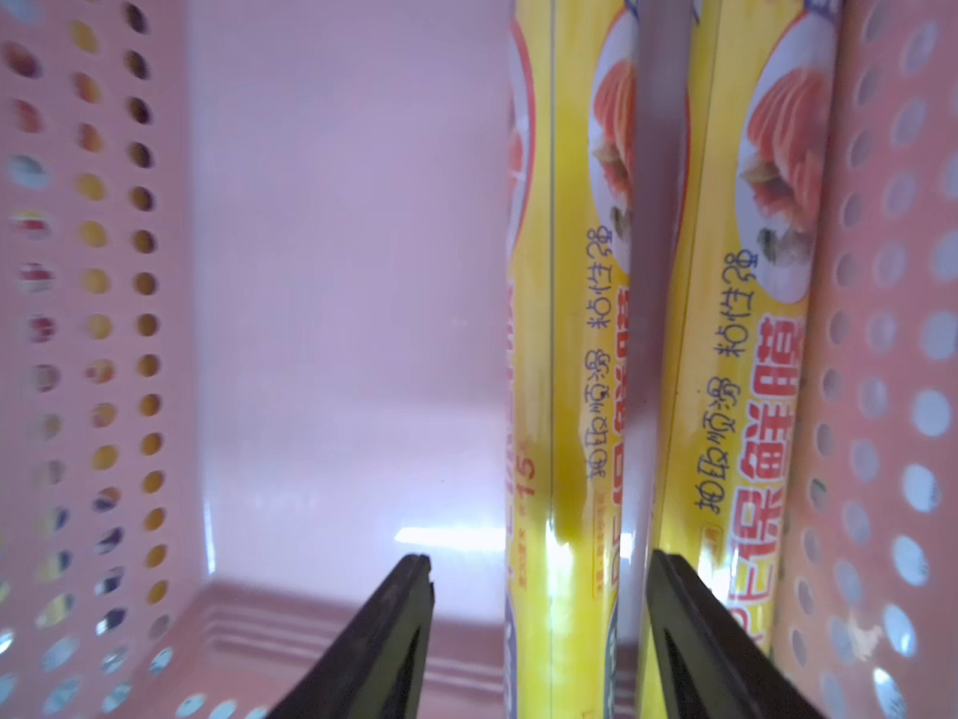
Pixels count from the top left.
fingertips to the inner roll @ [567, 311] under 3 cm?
No.
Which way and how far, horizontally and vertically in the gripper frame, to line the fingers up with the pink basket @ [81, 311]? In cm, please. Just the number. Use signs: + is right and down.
[-15.8, -3.8]
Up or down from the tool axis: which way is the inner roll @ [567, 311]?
up
